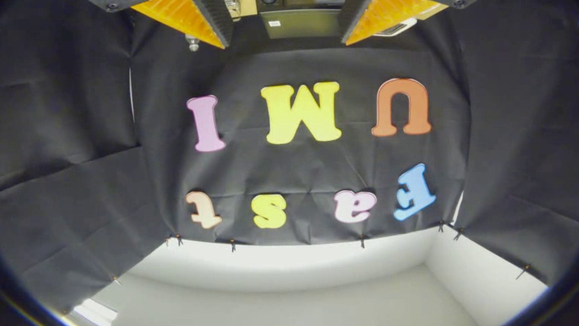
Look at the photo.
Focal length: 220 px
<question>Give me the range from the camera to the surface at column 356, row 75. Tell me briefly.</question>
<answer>Its depth is about 64.4 cm.</answer>
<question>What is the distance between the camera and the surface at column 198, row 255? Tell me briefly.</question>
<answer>Depth: 116.6 cm.</answer>
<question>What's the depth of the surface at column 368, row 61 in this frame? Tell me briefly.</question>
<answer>62.2 cm from the camera.</answer>
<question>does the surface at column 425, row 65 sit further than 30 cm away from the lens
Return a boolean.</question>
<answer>True</answer>
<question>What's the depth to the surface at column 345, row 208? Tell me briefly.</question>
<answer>Approximately 82.7 cm.</answer>
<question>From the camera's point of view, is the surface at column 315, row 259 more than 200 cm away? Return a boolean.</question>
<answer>False</answer>
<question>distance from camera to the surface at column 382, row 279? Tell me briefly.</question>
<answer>Somewhere near 131.1 cm.</answer>
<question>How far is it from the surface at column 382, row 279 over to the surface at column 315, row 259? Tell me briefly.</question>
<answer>My estimate is 65.2 cm.</answer>
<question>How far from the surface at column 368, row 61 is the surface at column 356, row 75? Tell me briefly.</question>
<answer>Close to 6.8 cm.</answer>
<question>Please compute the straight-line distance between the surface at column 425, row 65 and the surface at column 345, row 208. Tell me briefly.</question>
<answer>67.6 cm</answer>
